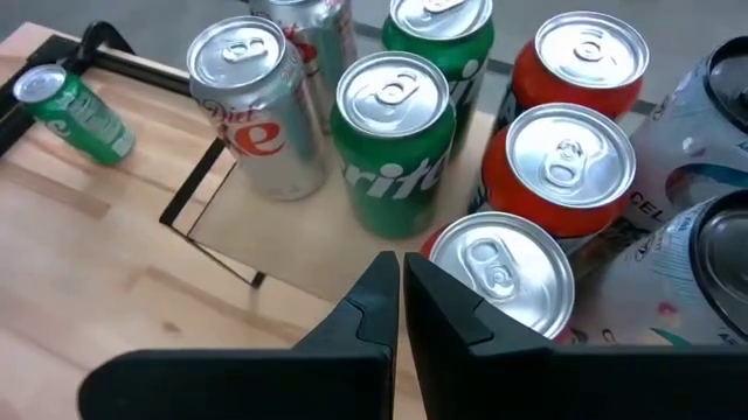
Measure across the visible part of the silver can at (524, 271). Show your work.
True size ≈ 5.2 cm
Edge pixels: (453, 224), (573, 304)
Size in pixels = √((573 - 453)² + (304 - 224)²) = 144 px
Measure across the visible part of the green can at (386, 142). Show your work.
True size ≈ 5.9 cm
Edge pixels: (332, 131), (446, 156)
Size in pixels = √((446 - 332)² + (156 - 131)²) = 117 px
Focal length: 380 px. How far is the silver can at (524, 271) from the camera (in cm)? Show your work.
Depth = focal length × true size / size in pixels = 380 × 5.2 / 144 = 13.7 cm
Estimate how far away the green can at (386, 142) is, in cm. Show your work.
Depth = focal length × true size / size in pixels = 380 × 5.9 / 117 = 19.2 cm
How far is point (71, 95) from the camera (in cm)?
41.7
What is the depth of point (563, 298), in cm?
13.8
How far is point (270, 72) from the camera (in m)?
0.199
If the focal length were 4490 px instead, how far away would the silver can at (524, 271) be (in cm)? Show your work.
Depth = focal length × true size / size in pixels = 4490 × 5.2 / 144 = 162.1 cm
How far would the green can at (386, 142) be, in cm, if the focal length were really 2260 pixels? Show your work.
Depth = focal length × true size / size in pixels = 2260 × 5.9 / 117 = 114.0 cm
